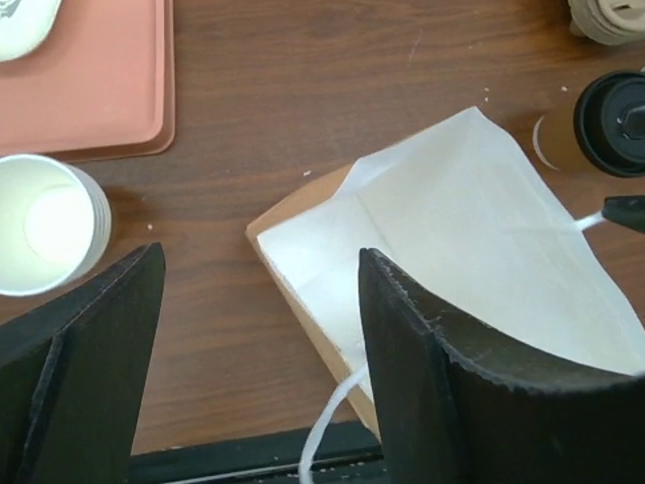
Question: Imagine wiping the image blank with a sideways stroke beginning at the right border. Does the salmon-pink plastic tray at (88, 96) vanish ahead of the centre point?
[1] yes
[2] no
Answer: [2] no

Question: Laying a cloth over one half of the frame, right or left, which half leaves the part of the salmon-pink plastic tray at (88, 96) uncovered?
[1] right
[2] left
Answer: [1] right

Question: Imagine wiping the image blank with a sideways stroke beginning at the right border. Does the lid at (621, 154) vanish ahead of the centre point?
[1] yes
[2] no
Answer: [1] yes

